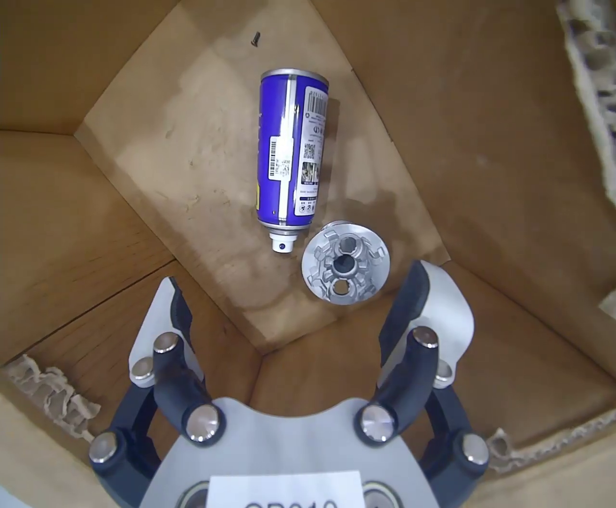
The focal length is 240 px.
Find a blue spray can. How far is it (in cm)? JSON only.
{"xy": [290, 159], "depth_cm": 15.1}
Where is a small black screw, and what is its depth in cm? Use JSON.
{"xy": [256, 37], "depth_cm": 16.1}
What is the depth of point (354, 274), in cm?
15.7
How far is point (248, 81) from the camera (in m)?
0.172
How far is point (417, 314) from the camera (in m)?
0.080
